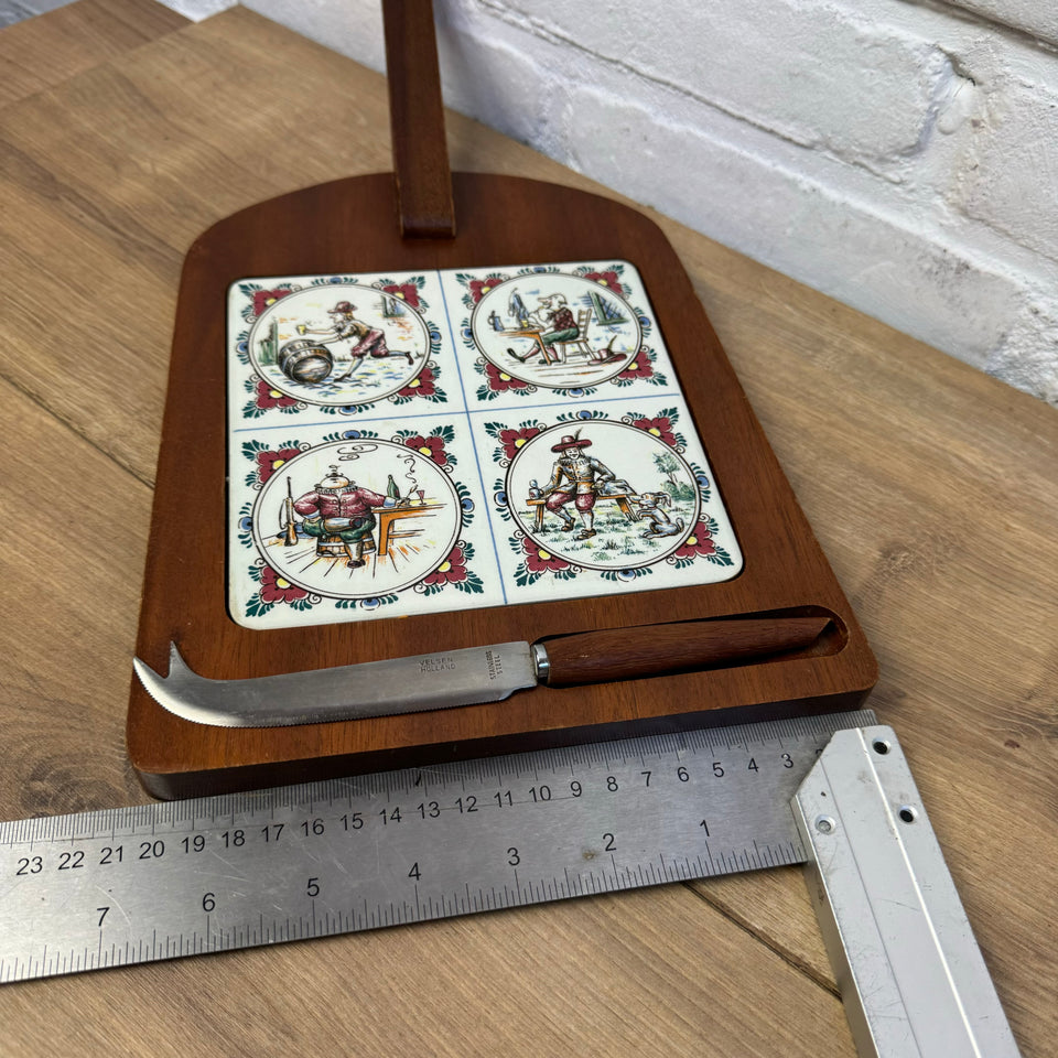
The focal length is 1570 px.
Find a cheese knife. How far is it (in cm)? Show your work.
Location: (474, 672)
Opposite edges: (154, 700), (821, 634)
Size in pixels = √((821 − 154)² + (700 − 634)²) = 670 px
True size ≈ 19.4 cm
Depth = focal length × true size / size in pixels = 1570 × 19.4 / 670 = 45.5 cm
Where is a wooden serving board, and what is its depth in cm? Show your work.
Location: (447, 610)
Opposite edges: (161, 466), (811, 532)
Size in pixels = √((811 − 161)² + (532 − 466)²) = 653 px
True size ≈ 20.4 cm
Depth = focal length × true size / size in pixels = 1570 × 20.4 / 653 = 49.0 cm
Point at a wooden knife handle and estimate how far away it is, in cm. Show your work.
Location: (675, 648)
Opposite edges: (549, 664), (829, 622)
Size in pixels = √((829 − 549)² + (664 − 622)²) = 283 px
True size ≈ 8.4 cm
Depth = focal length × true size / size in pixels = 1570 × 8.4 / 283 = 46.6 cm
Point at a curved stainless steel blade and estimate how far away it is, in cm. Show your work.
Location: (344, 689)
Opposite edges: (155, 699), (536, 672)
Size in pixels = √((536 − 155)² + (699 − 672)²) = 382 px
True size ≈ 10.9 cm
Depth = focal length × true size / size in pixels = 1570 × 10.9 / 382 = 44.8 cm
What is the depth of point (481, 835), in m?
0.45
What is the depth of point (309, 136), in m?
0.69
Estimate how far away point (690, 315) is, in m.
0.58
